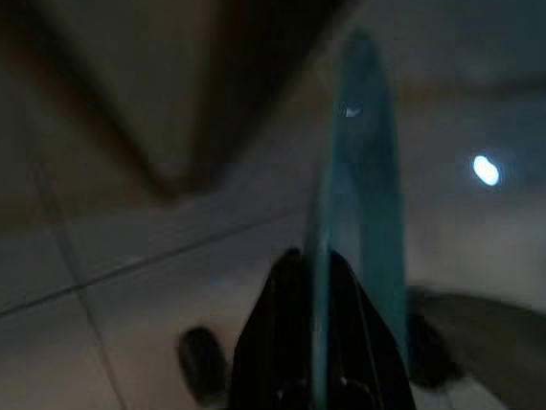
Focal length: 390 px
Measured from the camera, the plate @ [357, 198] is 19.7 cm away.
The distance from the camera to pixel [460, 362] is 33.5 cm.
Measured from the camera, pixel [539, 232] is 89.2 cm away.
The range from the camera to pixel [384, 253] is 21.4 cm.
